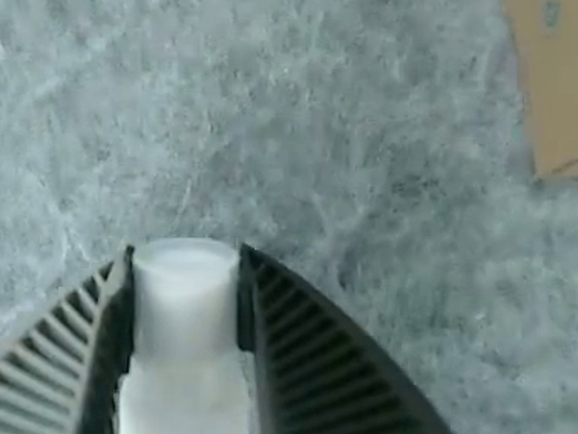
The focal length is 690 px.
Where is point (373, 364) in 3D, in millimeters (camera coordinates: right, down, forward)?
(12, 21, 103)

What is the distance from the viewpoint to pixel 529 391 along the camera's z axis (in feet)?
0.618

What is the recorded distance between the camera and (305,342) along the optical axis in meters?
0.109

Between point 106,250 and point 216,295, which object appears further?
point 106,250

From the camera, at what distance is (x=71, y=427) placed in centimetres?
8.9

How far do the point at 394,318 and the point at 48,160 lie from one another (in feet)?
0.346

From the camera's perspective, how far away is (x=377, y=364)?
0.103 m

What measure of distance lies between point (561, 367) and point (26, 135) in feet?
0.519

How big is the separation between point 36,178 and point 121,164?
25mm

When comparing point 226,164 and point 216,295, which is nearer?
point 216,295

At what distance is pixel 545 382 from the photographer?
0.619ft

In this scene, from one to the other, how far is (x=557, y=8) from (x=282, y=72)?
72 millimetres

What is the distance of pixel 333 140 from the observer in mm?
195

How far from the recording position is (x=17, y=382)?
9.6cm

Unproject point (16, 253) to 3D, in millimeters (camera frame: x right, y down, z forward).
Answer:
(-76, 10, 187)

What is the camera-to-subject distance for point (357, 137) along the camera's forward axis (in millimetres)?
196

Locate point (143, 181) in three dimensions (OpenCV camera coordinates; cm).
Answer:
(-4.1, -1.0, 19.1)

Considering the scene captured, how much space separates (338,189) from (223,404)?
7.9cm

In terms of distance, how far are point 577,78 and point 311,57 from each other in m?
0.069

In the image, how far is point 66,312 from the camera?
0.363 ft
